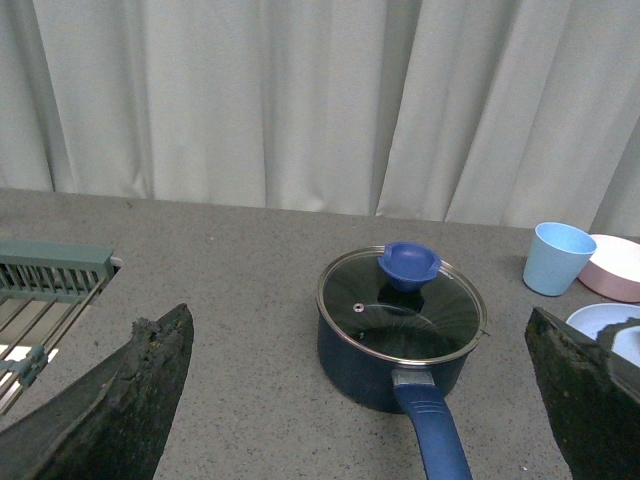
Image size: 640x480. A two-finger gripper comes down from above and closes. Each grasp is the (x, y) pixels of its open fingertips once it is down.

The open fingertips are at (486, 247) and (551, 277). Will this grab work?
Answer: No

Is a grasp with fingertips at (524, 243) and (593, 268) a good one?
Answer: Yes

